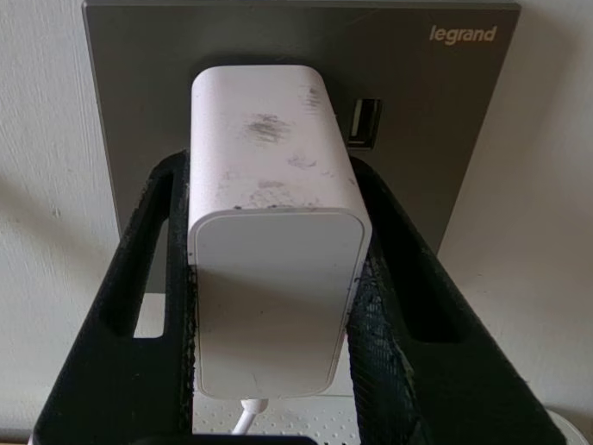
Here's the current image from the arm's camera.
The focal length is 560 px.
The breadth of the adapter is about 3.0 centimeters.
In the real world, the longest dimension of the adapter is about 7.0 centimeters.
Going straight from the adapter to the socket covers 4.7 centimeters.
Between the adapter and the socket, the lens is nearest to the adapter.
